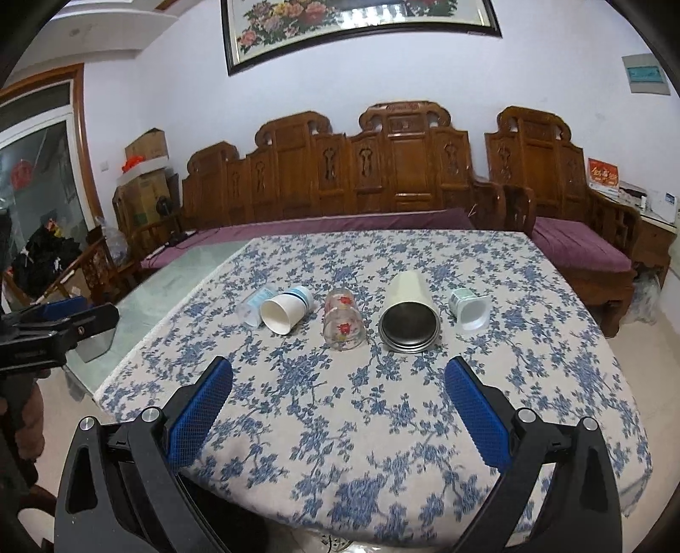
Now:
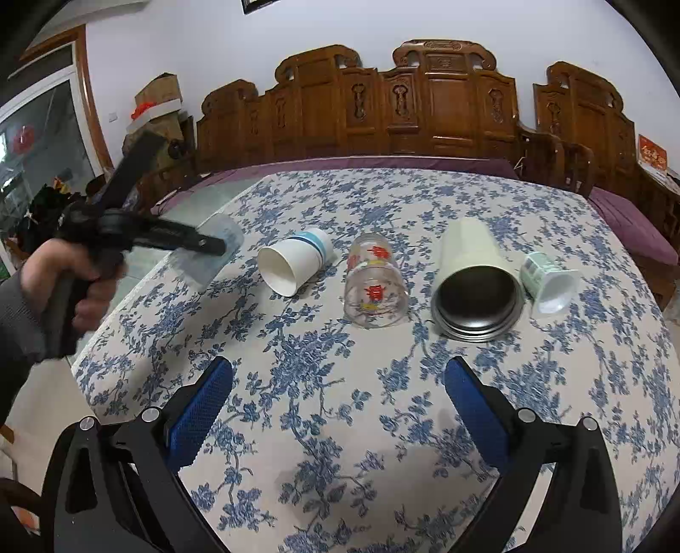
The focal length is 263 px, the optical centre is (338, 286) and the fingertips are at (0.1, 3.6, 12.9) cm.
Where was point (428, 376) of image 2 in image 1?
[381, 375]
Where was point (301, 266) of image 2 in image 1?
[293, 313]
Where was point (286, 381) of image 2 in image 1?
[288, 386]
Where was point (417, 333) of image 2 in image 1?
[373, 351]
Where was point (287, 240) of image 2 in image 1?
[282, 295]
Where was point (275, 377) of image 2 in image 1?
[280, 385]
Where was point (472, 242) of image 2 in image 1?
[403, 288]
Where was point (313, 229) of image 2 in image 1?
[298, 286]
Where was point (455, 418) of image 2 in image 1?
[401, 398]
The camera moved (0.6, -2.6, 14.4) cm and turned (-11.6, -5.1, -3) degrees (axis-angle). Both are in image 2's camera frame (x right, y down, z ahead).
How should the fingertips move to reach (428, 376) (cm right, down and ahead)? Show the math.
In image 1: (381, 375)
Lens distortion: small
Without the rotation = (381, 375) rotated by (11.6, 5.1, 3) degrees = (400, 322)
Shift in y = 322 − 376 = -54 px
Pixels from centre = 322 − 286 = 36 px
Depth = (focal length × move down − pixels from centre × move ahead) ÷ shift = (263 × (-2.6) − 36 × 14.4) ÷ (-54) = (-683.8 − 518.4) ÷ (-54) = -1202.2 ÷ (-54) = 22.3 cm
Right of the camera ≈ 8.3 cm
Down from the camera ≈ 8.2 cm
Offset = (right, down, depth) − fingertips = (8.3, 8.2, 22.3) − (0.1, 3.6, 12.9) = (8.2, 4.6, 9.4) cm
Between the fingers? no
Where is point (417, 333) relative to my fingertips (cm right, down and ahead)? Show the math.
In image 1: (373, 351)
Lens distortion: small
Without the rotation = (373, 351) rotated by (11.6, 5.1, 3) degrees = (394, 299)
Shift in y = 299 − 333 = -34 px
Pixels from centre = 299 − 286 = 13 px
Depth = (focal length × move down − pixels from centre × move ahead) ÷ shift = (263 × (-2.6) − 13 × 14.4) ÷ (-34) = (-683.8 − 187.2) ÷ (-34) = -871 ÷ (-34) = 25.6 cm
Right of the camera ≈ 8.0 cm
Down from the camera ≈ 4.8 cm
Offset = (right, down, depth) − fingertips = (8.0, 4.8, 25.6) − (0.1, 3.6, 12.9) = (7.9, 1.2, 12.7) cm
Between the fingers? no
